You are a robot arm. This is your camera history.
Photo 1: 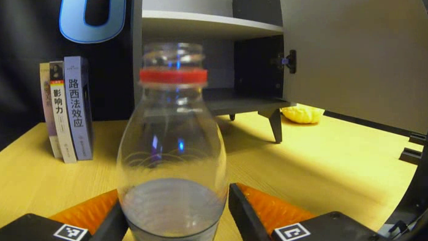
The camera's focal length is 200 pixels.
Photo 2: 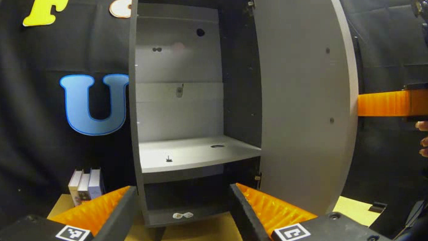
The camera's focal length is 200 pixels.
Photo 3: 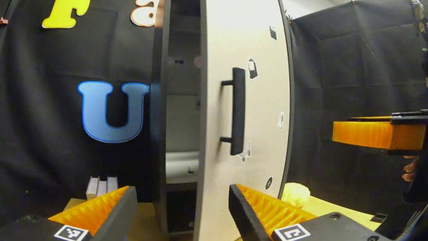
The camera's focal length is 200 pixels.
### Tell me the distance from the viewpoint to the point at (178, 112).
0.748 m

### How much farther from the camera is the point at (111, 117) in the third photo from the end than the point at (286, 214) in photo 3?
0.617 m

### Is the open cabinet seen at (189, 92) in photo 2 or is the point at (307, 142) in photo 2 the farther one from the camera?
the open cabinet seen at (189, 92) in photo 2

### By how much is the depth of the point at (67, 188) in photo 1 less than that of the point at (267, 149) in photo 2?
0.288 m

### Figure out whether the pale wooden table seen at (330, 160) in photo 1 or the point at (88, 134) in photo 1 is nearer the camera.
the point at (88, 134) in photo 1

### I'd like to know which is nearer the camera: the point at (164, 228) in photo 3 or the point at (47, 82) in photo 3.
the point at (164, 228) in photo 3

